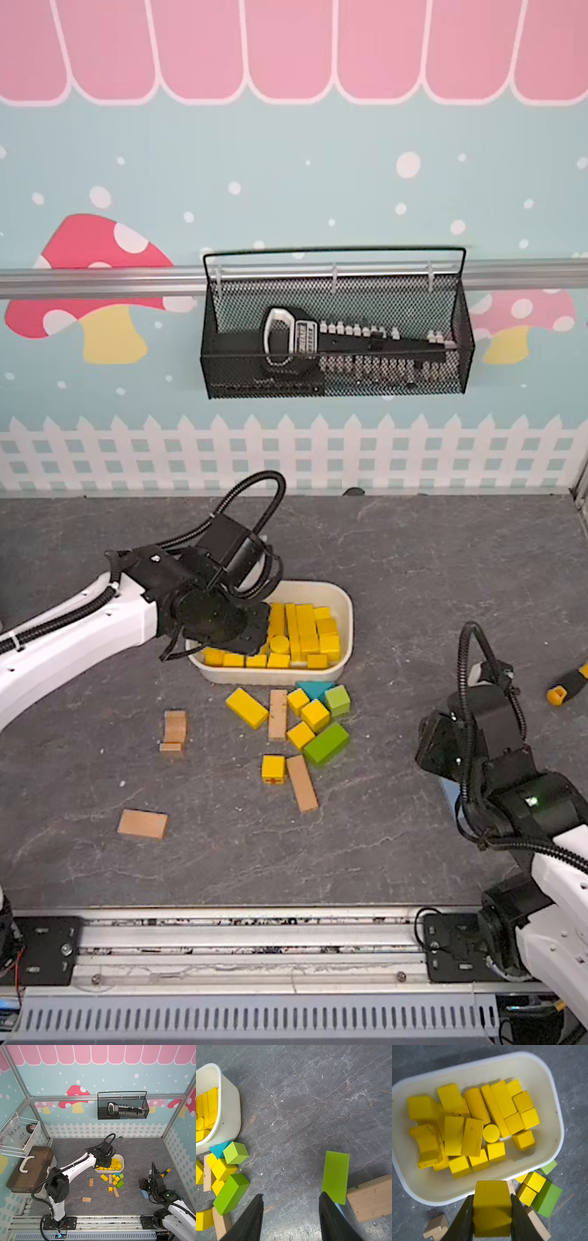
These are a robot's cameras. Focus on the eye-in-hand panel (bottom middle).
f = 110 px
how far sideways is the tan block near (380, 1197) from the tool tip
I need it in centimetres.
10.0 cm right.
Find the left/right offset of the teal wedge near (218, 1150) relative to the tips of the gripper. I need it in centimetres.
14.6 cm left.
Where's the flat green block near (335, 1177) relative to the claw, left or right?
Right.
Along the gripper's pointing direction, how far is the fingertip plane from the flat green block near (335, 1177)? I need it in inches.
1.7 in.
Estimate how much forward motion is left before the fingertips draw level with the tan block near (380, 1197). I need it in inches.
0.8 in.
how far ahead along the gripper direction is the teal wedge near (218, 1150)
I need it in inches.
5.0 in.
